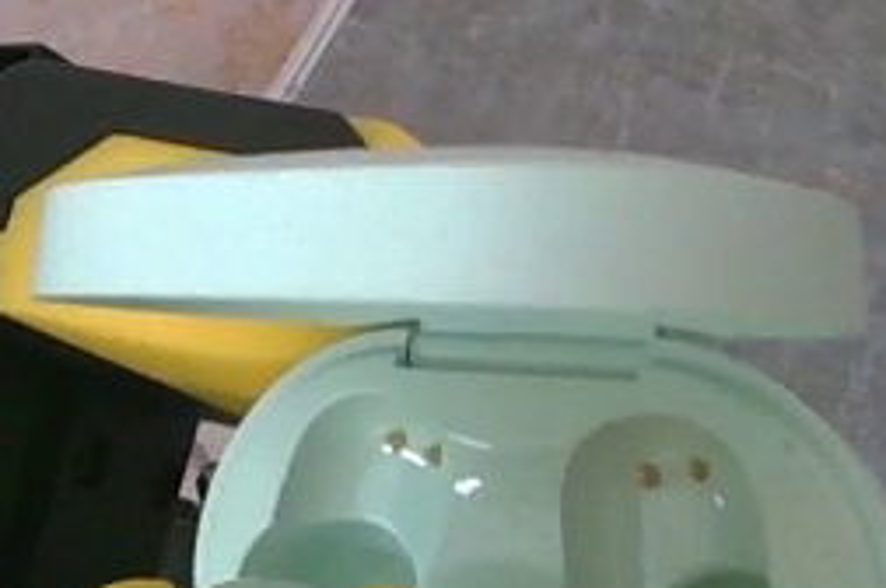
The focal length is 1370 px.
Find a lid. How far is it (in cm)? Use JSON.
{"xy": [457, 236], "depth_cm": 7.7}
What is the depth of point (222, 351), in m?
0.125
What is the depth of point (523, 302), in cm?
7.6
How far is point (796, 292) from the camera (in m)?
0.079
